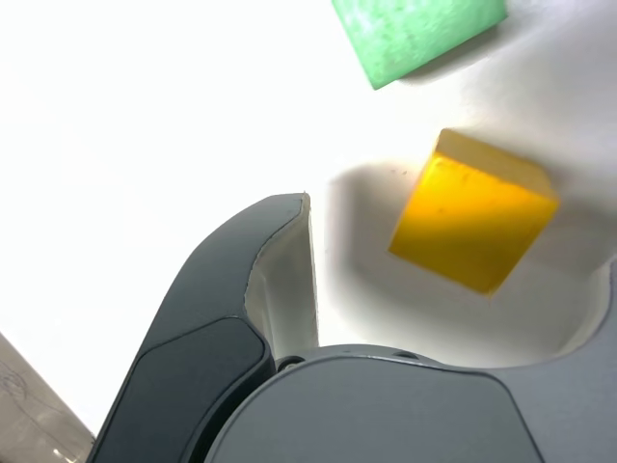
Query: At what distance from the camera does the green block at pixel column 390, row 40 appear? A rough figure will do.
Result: 4 inches
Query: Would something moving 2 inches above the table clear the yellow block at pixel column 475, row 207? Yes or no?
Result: yes
